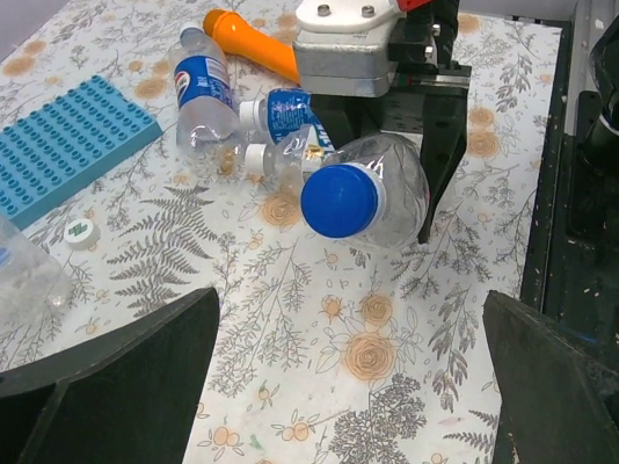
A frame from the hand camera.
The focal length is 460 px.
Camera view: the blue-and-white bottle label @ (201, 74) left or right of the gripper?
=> left
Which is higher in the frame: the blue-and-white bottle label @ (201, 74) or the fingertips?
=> the blue-and-white bottle label @ (201, 74)
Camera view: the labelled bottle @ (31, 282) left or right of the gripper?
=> left
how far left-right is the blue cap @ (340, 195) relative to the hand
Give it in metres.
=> 0.005 m left
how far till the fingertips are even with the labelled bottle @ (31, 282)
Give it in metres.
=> 0.151 m
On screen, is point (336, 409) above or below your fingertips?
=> below
